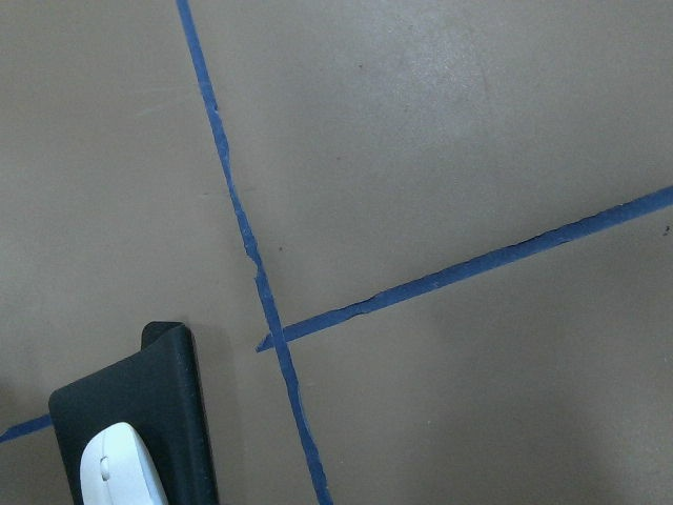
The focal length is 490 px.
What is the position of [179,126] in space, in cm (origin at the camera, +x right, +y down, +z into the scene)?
(-12.3, -9.7, 37.8)

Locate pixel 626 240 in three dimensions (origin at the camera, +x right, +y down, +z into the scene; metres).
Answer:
(0.164, -0.006, 0.276)

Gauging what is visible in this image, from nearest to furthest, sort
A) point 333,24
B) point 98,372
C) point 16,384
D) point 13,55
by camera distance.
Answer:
point 333,24
point 98,372
point 16,384
point 13,55

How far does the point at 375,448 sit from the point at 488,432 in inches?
2.76

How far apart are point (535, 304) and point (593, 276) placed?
36 mm

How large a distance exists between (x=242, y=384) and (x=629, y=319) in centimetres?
24.6

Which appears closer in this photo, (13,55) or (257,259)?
(257,259)

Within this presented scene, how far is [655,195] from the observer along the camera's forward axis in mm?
274

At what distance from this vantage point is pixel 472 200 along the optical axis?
0.305 m

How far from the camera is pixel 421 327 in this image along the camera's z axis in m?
0.307

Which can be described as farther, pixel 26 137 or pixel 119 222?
pixel 26 137

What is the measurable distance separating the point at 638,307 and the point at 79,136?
429 mm

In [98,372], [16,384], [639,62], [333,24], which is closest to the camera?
[639,62]

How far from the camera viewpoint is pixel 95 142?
0.402 metres

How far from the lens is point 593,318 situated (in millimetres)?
278

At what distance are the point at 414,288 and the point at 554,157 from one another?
0.380 ft

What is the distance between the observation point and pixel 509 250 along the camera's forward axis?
0.295 m

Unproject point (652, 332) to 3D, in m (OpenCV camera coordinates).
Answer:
(0.174, 0.045, 0.268)

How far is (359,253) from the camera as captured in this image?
0.324m

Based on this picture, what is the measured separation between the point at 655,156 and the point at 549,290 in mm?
96

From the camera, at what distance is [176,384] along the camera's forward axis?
336mm

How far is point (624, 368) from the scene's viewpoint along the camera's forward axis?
271 mm

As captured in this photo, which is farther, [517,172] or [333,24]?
[333,24]
